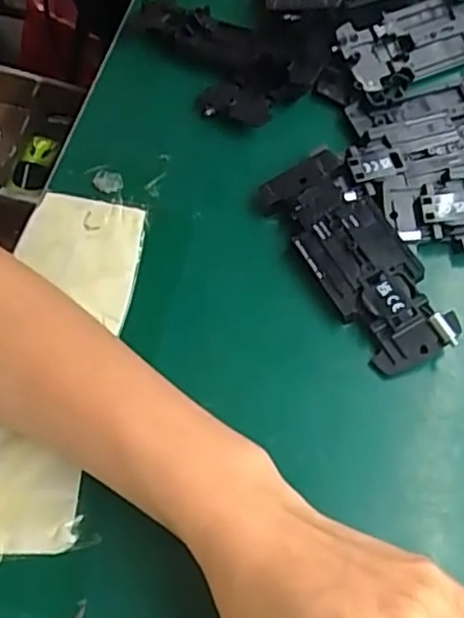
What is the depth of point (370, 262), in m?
0.349
